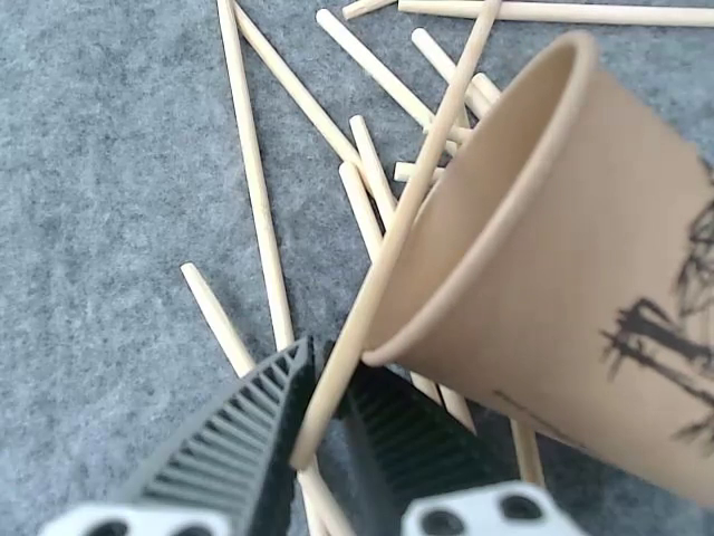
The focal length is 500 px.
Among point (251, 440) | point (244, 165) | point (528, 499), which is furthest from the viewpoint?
point (244, 165)

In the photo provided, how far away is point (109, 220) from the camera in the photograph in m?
0.170

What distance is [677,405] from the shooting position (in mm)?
82

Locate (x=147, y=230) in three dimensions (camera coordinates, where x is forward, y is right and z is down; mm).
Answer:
(168, -69, -12)

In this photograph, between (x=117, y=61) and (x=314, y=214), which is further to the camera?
(x=117, y=61)

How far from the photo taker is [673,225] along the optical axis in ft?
0.248

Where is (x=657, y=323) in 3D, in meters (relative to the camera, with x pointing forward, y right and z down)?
(0.077, 0.046, 0.008)

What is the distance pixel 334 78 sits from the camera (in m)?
0.178

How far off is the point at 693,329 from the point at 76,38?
21.5 cm

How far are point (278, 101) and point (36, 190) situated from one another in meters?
0.089

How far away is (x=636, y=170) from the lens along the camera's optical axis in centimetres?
7.4

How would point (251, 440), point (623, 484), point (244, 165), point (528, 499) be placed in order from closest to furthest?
point (528, 499) < point (251, 440) < point (623, 484) < point (244, 165)

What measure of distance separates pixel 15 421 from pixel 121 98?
4.44 inches

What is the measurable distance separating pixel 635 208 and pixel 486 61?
12.0cm

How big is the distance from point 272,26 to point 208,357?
12.1 centimetres

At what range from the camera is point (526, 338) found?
0.080 metres

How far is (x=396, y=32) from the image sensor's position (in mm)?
182

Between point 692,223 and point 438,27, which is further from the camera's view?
point 438,27

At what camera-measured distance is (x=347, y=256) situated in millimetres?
161

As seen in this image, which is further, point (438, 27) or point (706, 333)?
point (438, 27)

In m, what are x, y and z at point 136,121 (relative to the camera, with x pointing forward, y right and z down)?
(0.179, -0.077, -0.052)

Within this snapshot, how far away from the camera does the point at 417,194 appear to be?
0.118 metres

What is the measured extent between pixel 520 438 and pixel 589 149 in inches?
3.76
